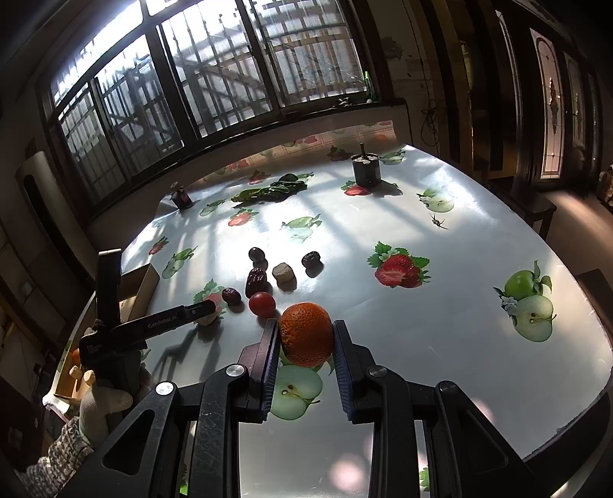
(1) Depth of the spot at (450, 310) from the viewer, in cm?
Solution: Roughly 20.8 centimetres.
(2) What distance is the spot at (288, 462) from the camera at, in cm?
Solution: It's about 14.5 centimetres away.
(3) Distance from camera to the spot at (427, 91): does it exceed 60 centimetres? Yes or no?
Solution: yes
(4) Which is nearest the camera out of the spot at (477, 322) and the spot at (318, 452)?
Solution: The spot at (318, 452), by the look of it.
(5) Tell me the distance between the camera and the spot at (157, 161). [cm]
Solution: Somewhere near 140.5 centimetres.
(6) Roughly how far is the spot at (288, 462) from the spot at (427, 91) in the actual scene, in cm?
Solution: Approximately 170.4 centimetres.
(7) Length of the straight line joining the spot at (450, 310) and the spot at (372, 171), in cm?
Solution: That's roughly 34.0 centimetres.
(8) quick q: the spot at (372, 171) under 90 centimetres from the cam? Yes or no?
Solution: yes
